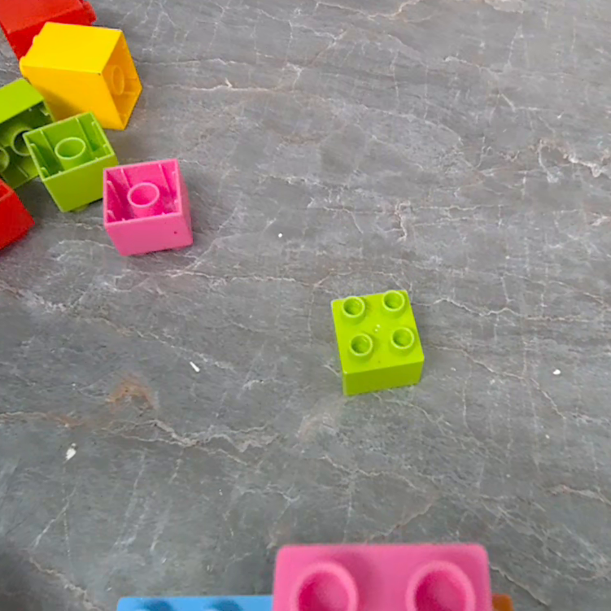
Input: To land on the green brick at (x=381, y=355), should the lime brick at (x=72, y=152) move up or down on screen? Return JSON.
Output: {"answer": "down"}
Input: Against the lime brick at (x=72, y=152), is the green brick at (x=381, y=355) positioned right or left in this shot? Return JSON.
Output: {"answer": "right"}
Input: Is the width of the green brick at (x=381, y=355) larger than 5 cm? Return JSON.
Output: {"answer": false}
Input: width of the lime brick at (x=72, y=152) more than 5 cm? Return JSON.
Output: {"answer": false}
